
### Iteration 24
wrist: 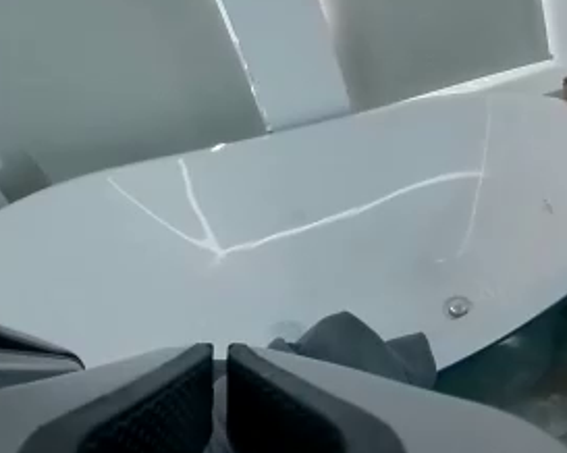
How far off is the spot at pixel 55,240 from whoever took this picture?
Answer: about 64.9cm
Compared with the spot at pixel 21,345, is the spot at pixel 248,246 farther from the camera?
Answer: yes
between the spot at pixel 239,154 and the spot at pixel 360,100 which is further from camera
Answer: the spot at pixel 360,100

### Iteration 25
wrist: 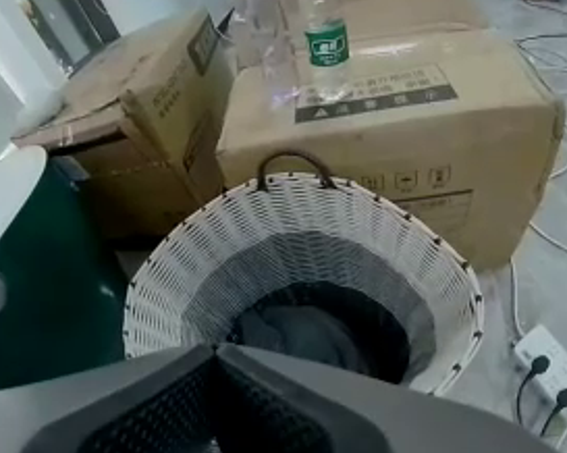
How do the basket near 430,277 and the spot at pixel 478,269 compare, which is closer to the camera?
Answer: the basket near 430,277
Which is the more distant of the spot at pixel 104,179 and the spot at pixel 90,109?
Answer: the spot at pixel 104,179
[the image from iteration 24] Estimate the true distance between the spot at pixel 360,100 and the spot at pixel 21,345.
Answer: about 95.1cm
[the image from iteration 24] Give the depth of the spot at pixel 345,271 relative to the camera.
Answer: about 82.6cm
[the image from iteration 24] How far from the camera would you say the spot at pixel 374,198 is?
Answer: about 76.8cm
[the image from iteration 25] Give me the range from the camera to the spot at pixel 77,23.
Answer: about 137.1cm
